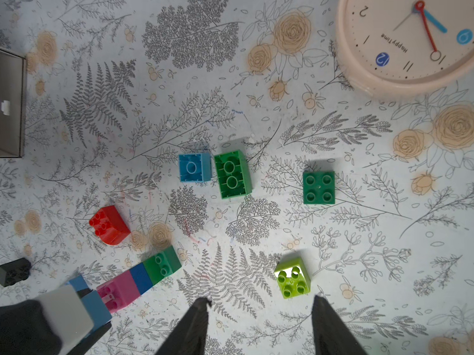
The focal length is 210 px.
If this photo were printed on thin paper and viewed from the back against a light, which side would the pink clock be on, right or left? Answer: Left.
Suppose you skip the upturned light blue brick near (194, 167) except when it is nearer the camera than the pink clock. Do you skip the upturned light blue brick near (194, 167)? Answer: Yes.
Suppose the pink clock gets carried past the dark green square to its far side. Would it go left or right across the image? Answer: Left.
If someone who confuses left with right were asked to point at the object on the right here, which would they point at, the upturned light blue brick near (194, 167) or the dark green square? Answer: The upturned light blue brick.
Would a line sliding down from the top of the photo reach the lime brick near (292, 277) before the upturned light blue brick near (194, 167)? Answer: No.
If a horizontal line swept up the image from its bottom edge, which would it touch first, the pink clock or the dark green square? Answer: The dark green square.
